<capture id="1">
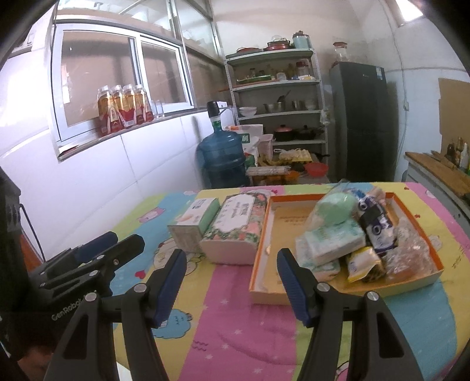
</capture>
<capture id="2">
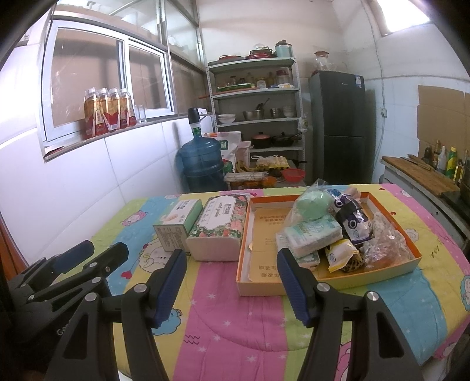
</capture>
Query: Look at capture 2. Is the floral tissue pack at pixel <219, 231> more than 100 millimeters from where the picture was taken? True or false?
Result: true
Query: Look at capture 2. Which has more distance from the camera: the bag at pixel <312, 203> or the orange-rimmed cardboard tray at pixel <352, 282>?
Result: bag
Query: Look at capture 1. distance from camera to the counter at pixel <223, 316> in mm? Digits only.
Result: 201
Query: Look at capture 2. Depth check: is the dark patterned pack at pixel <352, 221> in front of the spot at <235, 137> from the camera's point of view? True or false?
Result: true
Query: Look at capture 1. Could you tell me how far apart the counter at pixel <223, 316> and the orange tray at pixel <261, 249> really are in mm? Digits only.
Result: 112
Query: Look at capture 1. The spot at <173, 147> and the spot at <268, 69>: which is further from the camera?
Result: spot at <268, 69>
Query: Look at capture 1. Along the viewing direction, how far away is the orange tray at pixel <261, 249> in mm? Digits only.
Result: 260
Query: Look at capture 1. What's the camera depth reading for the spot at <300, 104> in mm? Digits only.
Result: 1800
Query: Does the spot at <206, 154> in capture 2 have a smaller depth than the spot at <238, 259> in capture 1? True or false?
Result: false
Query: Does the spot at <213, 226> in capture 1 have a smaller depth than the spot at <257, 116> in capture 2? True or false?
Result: true
